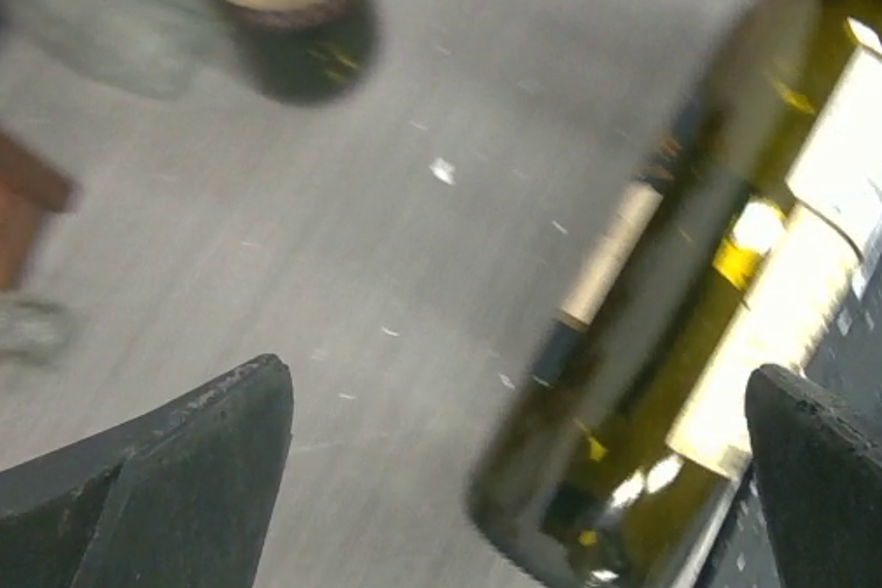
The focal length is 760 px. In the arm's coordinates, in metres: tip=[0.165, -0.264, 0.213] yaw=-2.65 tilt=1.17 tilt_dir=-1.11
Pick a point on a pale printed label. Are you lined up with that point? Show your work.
Pale printed label: at (798, 289)
Where the gripper would land if lowered vertically: (499, 424)
Error right in the image ≈ 0.083 m
Error up in the image ≈ 0.034 m
Image right, in the arm's axes = (cos(yaw), sin(yaw)) = (cos(-2.65), sin(-2.65)) = (-0.882, -0.472)
Image up, in the arm's axes = (-sin(yaw), cos(yaw)) = (0.472, -0.882)
Move = error right × image right + error up × image up = 0.083 × (-0.882, -0.472) + 0.034 × (0.472, -0.882) = (-0.057, -0.069) m
Target = tip + move = (0.165, -0.264) + (-0.057, -0.069) = (0.108, -0.333) m
Distance to move = √((-0.057)² + (-0.069)²) = 0.089 m
Lined up (within 0.02 m)? 0.089 ≥ 0.02, so no
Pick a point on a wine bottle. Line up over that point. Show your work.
Wine bottle: at (721, 266)
Where the gripper would land if lowered vertically: (499, 424)
Error right in the image ≈ 0.061 m
Error up in the image ≈ 0.040 m
Image right, in the arm's axes = (cos(yaw), sin(yaw)) = (cos(-2.65), sin(-2.65)) = (-0.882, -0.472)
Image up, in the arm's axes = (-sin(yaw), cos(yaw)) = (0.472, -0.882)
Move = error right × image right + error up × image up = 0.061 × (-0.882, -0.472) + 0.040 × (0.472, -0.882) = (-0.035, -0.064) m
Target = tip + move = (0.165, -0.264) + (-0.035, -0.064) = (0.130, -0.328) m
Distance to move = √((-0.035)² + (-0.064)²) = 0.073 m
Lined up before the move (within 0.02 m)? 0.073 ≥ 0.02, so no
